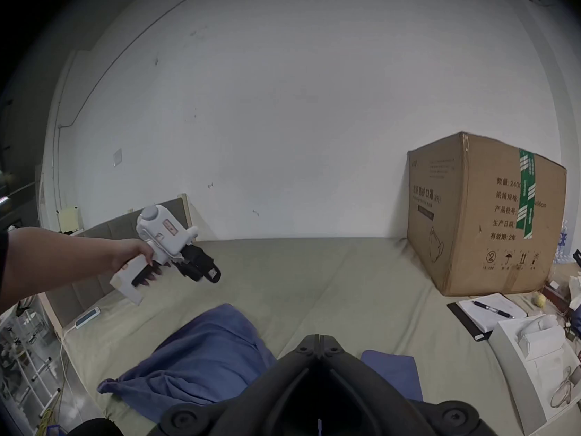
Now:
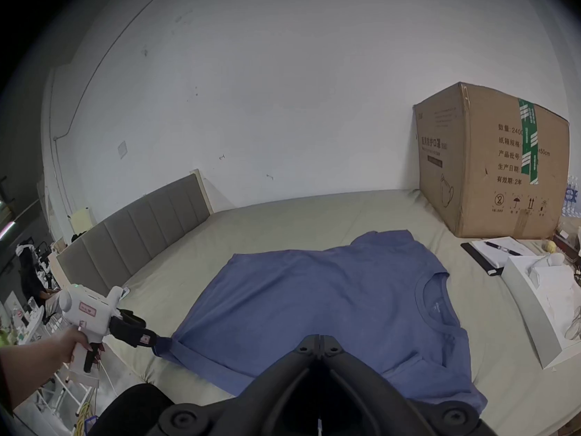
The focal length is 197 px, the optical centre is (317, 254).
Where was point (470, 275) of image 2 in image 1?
[456, 339]
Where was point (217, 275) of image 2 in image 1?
[187, 316]
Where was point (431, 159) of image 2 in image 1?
[422, 210]
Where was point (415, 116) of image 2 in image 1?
[409, 163]
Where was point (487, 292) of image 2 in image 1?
[472, 359]
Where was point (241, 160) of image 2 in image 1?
[230, 191]
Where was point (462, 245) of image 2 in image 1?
[449, 306]
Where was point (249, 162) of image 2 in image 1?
[237, 194]
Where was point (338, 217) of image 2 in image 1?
[320, 265]
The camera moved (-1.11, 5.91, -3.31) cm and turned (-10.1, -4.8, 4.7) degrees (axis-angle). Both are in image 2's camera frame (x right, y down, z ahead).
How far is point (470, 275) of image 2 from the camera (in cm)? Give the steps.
Match in image 1: (456, 339)
Lens distortion: too large to triangulate
Depth by eye: about 40.1 cm
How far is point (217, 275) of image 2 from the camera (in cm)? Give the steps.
Match in image 1: (187, 316)
Lens distortion: too large to triangulate
Depth by eye: about 59.9 cm
